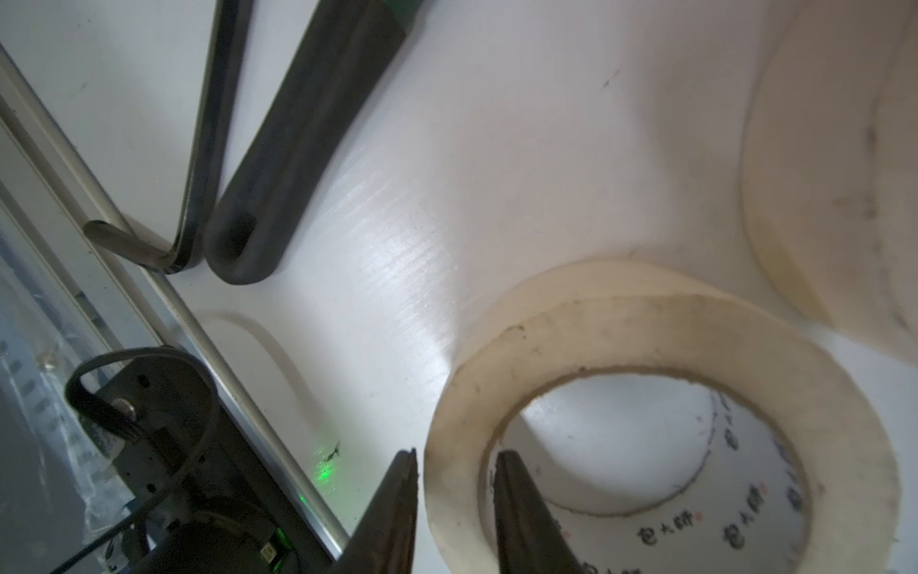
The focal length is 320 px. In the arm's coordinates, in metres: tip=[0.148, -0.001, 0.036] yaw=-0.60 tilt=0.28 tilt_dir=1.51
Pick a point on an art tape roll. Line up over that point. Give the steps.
Art tape roll: at (789, 501)
Spot straight below the gripper: (457, 467)
Offset right in the image ≈ 0.084 m
Offset up in the image ≈ 0.003 m
Image right, in the arm's axes = (cos(yaw), sin(yaw)) = (cos(-0.60), sin(-0.60)) = (0.825, -0.565)
Image up, in the arm's axes = (-sin(yaw), cos(yaw)) = (0.565, 0.825)
Move = offset right · image right + offset up · image up = 0.084 · (0.825, -0.565) + 0.003 · (0.565, 0.825) = (0.071, -0.045) m
Target = tip + move = (0.148, -0.001) + (0.071, -0.045) = (0.219, -0.046) m
Distance to move = √(0.071² + (-0.045)²) = 0.084 m
Lined up before the move (within 0.02 m)? 0.084 ≥ 0.02, so no
